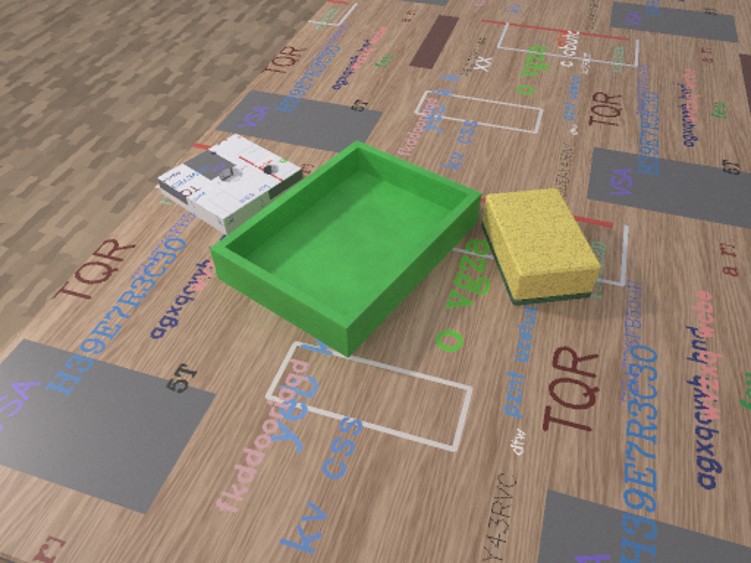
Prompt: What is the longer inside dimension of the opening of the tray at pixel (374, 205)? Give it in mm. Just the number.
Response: 175

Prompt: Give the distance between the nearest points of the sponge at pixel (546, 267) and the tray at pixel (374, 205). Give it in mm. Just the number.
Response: 5

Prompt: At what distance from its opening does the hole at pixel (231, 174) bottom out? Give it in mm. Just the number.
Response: 8

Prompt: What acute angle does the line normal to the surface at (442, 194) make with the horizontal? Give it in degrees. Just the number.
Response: 0

